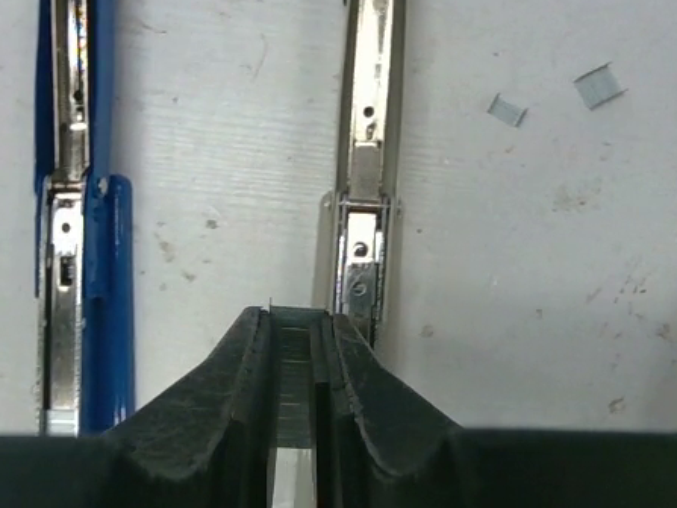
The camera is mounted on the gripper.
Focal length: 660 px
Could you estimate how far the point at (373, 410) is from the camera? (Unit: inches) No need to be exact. About 3 in.
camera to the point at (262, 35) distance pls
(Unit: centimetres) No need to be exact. About 26 cm.
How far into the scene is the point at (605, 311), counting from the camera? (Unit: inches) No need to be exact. About 10 in.
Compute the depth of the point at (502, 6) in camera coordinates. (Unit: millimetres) About 259 mm.
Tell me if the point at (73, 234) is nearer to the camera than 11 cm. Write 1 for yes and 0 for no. 0
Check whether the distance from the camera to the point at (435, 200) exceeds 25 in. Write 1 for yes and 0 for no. 0
